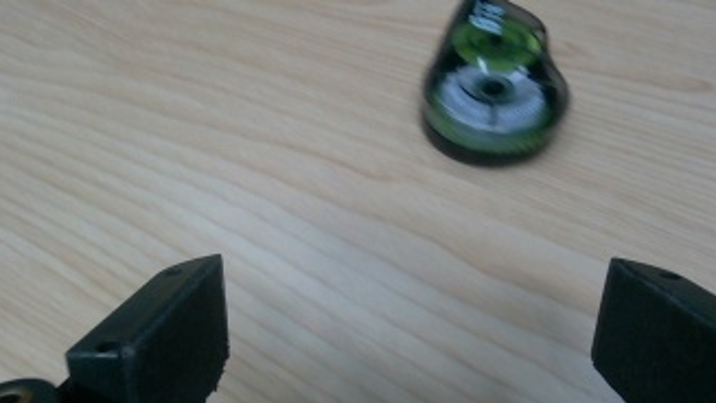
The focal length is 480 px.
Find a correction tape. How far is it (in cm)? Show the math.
Pixel: (498, 93)
Endpoints: (437, 59), (561, 117)
Size in the image = sqrt((561 - 437)^2 + (117 - 59)^2) = 137 px
Actual size ≈ 4.8 cm
Depth = focal length * actual size / size in the image = 480 * 4.8 / 137 = 16.8 cm
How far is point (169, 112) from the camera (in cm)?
17.8
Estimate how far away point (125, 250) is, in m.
0.146
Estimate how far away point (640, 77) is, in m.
0.180
